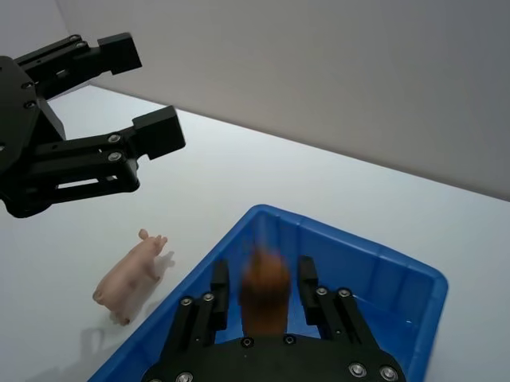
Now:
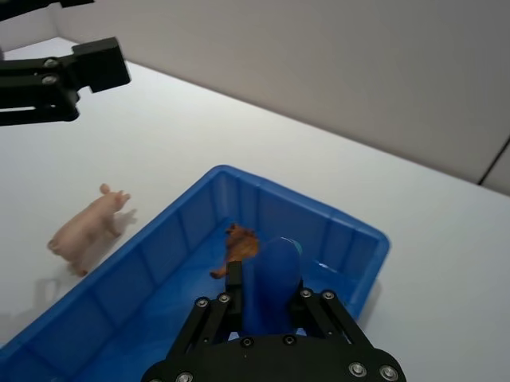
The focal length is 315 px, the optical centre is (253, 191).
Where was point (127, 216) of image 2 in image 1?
[165, 259]
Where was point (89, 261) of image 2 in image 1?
[131, 308]
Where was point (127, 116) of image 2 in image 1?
hidden
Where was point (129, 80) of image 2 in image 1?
[184, 144]
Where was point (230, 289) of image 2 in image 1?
on the gripper
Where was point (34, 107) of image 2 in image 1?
[97, 180]
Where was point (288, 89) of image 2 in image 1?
[315, 121]
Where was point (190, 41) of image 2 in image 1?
[216, 82]
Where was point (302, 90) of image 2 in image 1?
[330, 121]
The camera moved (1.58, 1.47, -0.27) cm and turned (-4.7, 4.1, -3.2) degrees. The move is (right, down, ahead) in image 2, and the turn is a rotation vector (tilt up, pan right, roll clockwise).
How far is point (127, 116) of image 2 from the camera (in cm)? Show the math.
In image 1: hidden, so can't triangulate
Estimated depth ≈ 51.9 cm
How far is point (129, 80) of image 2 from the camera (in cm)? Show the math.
In image 1: (184, 144)
Lens distortion: small
Corrected for the turn = (184, 144) rotated by (4.7, -4.1, 3.2) degrees = (162, 111)
Disparity in x = 162 - 129 = 33 px
Pixels from centre = 162 - 253 = -91 px
Depth = (focal length × move right - pixels from centre × move ahead) / disparity = (315 × 1.58 - (-91) × (-0.27)) / 33 = (497.7 - 24.57) / 33 = 473.13 / 33 = 14.3 cm
